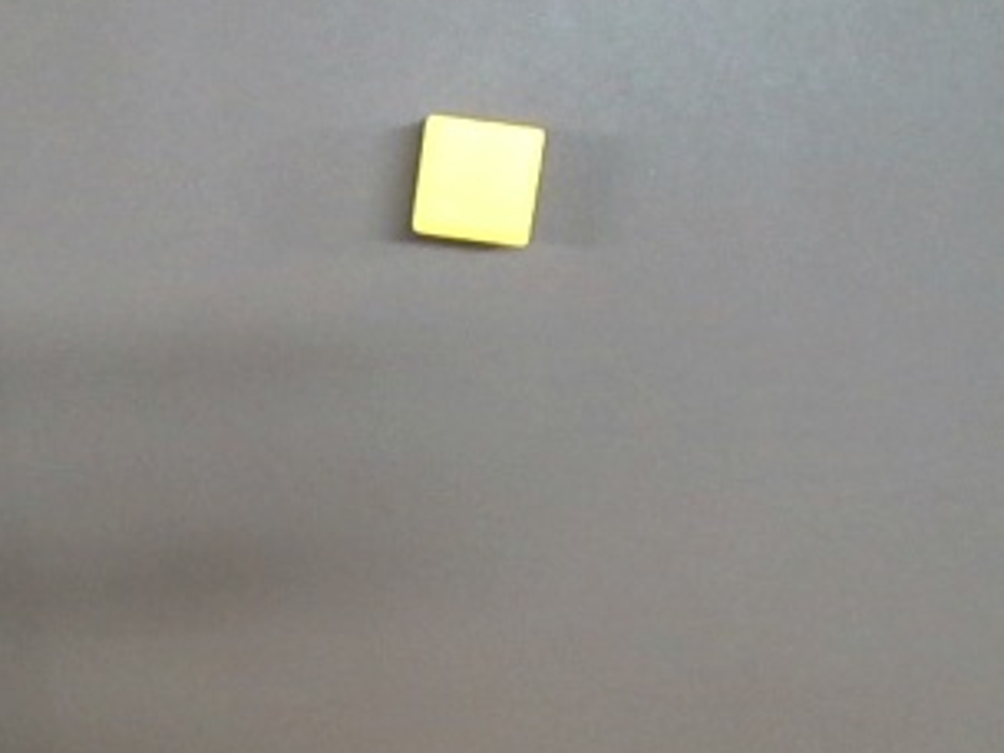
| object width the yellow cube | 49 mm |
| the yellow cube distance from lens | 546 mm |
